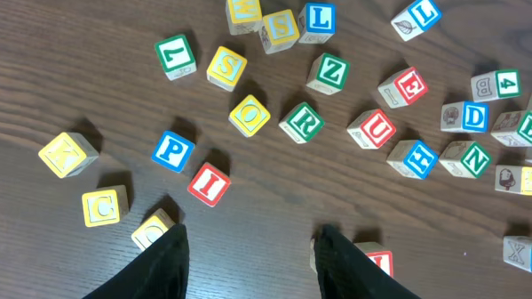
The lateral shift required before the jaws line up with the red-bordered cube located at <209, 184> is 3.7 centimeters to the left.
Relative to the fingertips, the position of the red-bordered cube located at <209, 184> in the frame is higher.
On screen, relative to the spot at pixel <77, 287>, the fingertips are higher.
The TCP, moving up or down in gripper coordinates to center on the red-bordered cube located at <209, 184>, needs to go 8.3 centimeters down.
